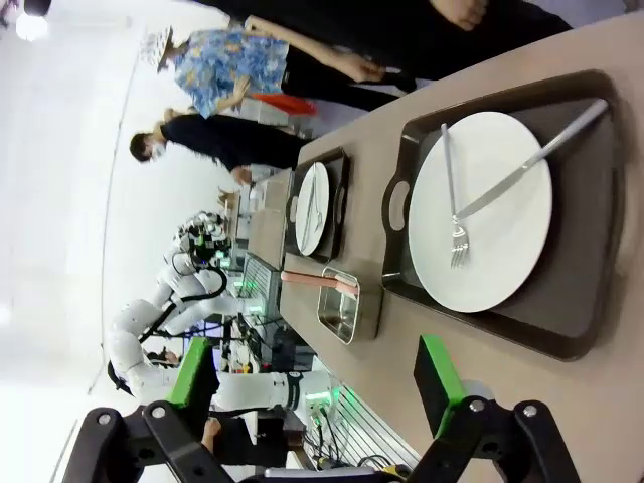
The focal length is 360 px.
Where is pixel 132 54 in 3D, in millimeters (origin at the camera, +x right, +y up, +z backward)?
(-2554, 2601, -3935)

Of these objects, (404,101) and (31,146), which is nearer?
(404,101)

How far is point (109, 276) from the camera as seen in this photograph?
163.54 inches

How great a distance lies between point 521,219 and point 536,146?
3.33 inches

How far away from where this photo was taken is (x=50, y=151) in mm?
3670

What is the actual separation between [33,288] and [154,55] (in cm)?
382.6

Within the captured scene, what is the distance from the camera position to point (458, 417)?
0.294 ft

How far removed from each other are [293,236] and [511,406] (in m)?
0.940

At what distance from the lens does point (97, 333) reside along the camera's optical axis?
13.512 feet

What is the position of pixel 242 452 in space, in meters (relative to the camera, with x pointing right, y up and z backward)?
(-0.519, -1.302, -2.052)

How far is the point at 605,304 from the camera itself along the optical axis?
0.900ft

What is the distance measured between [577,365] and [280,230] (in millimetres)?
1941

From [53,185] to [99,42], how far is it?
6.642 ft

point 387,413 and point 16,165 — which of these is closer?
point 387,413

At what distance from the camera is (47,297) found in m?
3.810

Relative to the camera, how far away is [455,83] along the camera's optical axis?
51.7 cm

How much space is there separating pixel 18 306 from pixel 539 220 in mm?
5476

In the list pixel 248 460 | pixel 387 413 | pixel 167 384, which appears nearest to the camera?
pixel 387 413

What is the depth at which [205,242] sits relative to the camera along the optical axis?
118.8 cm

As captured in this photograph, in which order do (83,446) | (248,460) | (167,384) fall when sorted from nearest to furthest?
(83,446) → (167,384) → (248,460)

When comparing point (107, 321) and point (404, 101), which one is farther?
point (107, 321)

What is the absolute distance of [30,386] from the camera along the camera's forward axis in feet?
12.143

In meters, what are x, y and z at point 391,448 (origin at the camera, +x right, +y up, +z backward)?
(0.171, -0.494, -0.803)
